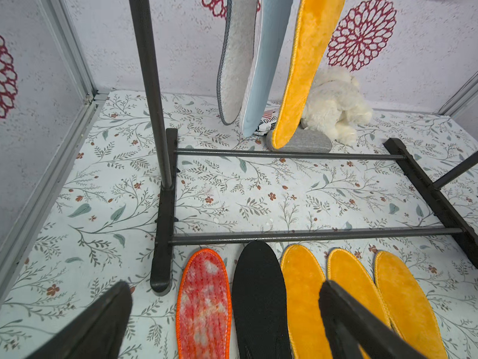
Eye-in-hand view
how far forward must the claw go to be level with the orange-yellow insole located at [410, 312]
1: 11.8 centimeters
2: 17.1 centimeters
1
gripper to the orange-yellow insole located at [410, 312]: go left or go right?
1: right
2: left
1
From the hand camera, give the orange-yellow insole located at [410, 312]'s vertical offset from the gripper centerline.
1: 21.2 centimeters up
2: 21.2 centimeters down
2
